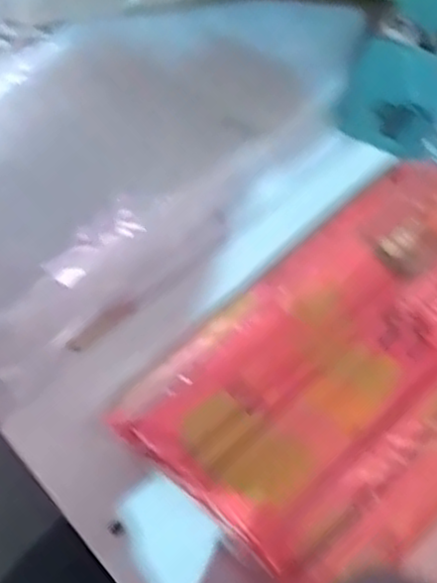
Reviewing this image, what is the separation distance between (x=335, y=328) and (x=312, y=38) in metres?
0.246

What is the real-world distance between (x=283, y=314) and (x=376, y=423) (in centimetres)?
9.0

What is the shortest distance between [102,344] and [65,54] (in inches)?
9.55

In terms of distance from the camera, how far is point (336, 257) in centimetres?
48.4

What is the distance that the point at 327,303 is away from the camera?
1.520 ft

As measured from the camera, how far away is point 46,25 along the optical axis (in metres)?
0.589

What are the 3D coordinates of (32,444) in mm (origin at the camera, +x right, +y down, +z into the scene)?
(-114, 94, 465)

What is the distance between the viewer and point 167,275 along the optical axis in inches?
20.43

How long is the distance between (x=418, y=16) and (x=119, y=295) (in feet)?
0.895

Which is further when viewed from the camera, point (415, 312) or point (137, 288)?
point (137, 288)

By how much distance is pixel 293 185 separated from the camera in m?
0.547

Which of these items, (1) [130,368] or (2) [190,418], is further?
(1) [130,368]

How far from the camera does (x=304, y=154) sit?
0.556m

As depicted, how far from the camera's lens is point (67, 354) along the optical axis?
1.626ft

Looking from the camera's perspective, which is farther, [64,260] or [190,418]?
[64,260]

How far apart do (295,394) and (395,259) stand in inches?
4.41

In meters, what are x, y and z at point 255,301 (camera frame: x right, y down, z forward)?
(0.023, 0.006, 0.479)

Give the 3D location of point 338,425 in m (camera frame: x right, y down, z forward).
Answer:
(0.066, 0.074, 0.416)

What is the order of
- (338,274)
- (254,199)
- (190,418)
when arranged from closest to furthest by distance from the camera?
(190,418)
(338,274)
(254,199)

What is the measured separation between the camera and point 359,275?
471 mm

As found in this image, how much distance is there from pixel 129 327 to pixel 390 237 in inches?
7.17

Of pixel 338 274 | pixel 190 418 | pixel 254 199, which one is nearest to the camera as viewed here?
pixel 190 418

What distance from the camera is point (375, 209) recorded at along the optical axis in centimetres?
50.7
